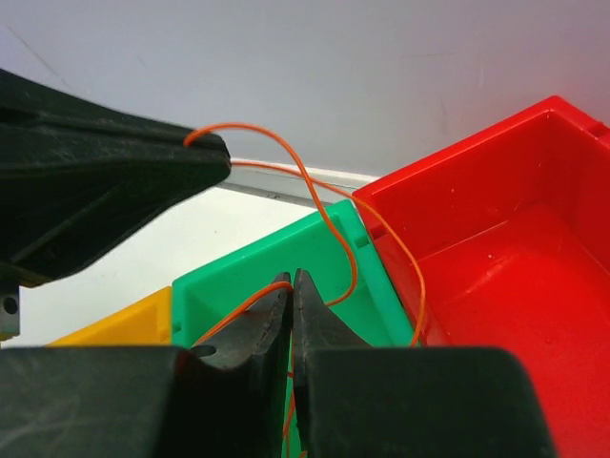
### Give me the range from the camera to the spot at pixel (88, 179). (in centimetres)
11.7 cm

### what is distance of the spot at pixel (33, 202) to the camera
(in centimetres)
11.6 cm

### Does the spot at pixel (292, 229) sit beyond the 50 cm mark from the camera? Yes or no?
no

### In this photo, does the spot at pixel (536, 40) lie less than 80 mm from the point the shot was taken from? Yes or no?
no

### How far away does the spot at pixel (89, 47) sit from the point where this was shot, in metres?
0.403 m

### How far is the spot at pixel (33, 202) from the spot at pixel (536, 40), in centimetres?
21.5 cm

